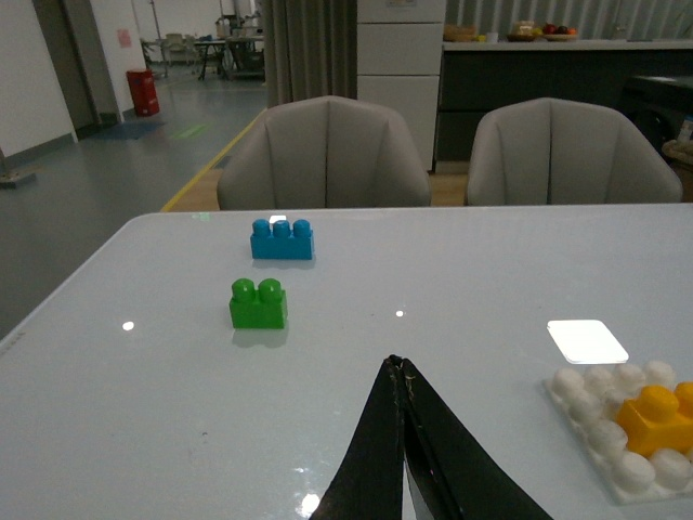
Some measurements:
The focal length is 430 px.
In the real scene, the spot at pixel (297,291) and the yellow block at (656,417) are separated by 16.7 inches, point to point.
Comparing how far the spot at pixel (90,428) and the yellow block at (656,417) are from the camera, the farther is the spot at pixel (90,428).
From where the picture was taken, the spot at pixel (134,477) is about 14.3 inches away.
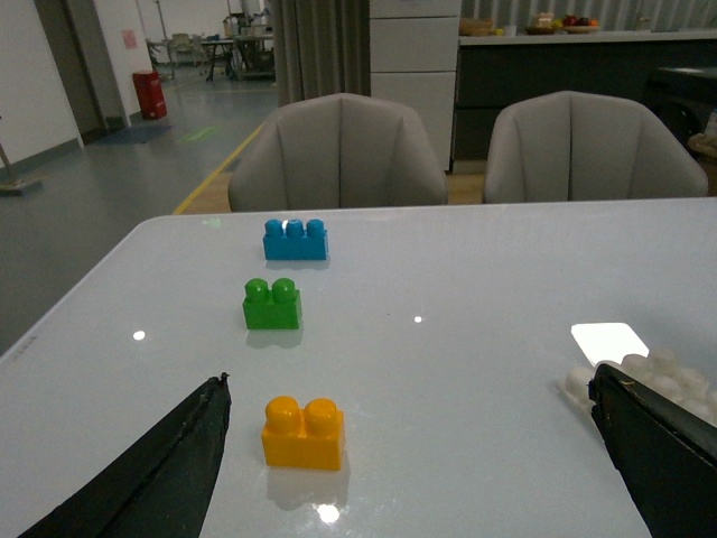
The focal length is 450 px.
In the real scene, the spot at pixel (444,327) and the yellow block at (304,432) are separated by 9.6 inches, point to point.
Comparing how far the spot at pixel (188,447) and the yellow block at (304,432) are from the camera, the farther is the yellow block at (304,432).
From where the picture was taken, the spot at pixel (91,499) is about 2.6 inches away.
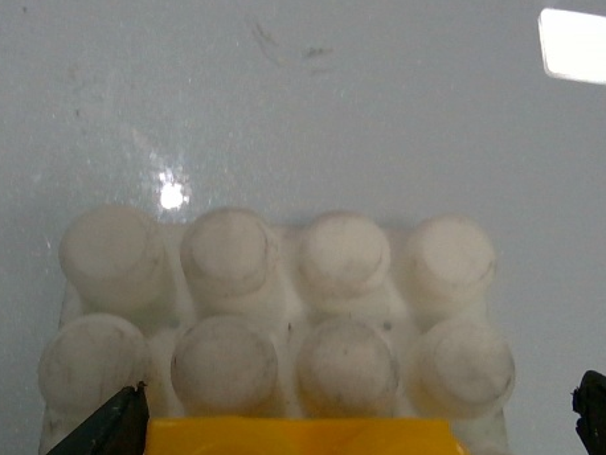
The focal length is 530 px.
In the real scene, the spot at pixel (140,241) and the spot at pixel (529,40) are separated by 7.2 inches, point to point.
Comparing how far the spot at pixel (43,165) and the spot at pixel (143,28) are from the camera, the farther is the spot at pixel (143,28).
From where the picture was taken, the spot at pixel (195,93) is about 7.6 inches away.
